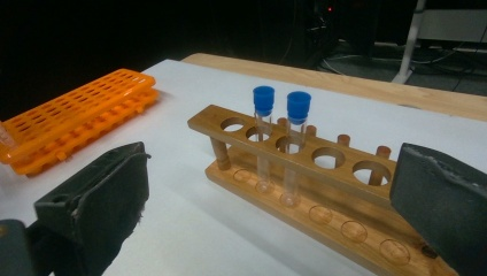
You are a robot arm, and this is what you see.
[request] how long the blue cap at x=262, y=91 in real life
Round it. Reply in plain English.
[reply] That's around 0.02 m.
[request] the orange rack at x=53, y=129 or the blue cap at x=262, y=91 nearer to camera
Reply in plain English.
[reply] The blue cap, it seems.
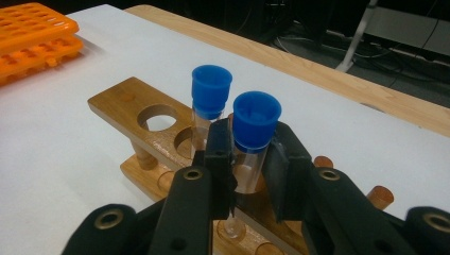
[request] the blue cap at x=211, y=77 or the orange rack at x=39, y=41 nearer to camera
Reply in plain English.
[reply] The blue cap, it seems.
